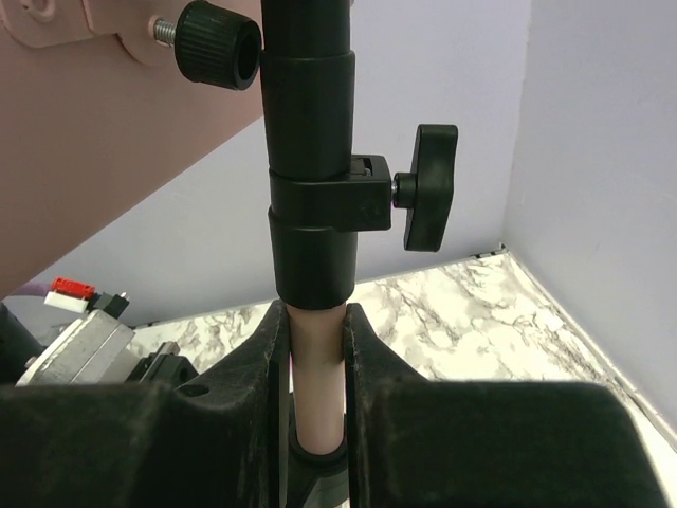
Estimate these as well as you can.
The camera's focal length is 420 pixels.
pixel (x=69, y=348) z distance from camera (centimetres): 19
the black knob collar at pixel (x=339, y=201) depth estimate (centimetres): 11
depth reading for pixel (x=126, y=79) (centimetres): 12
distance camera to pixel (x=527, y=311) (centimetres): 64
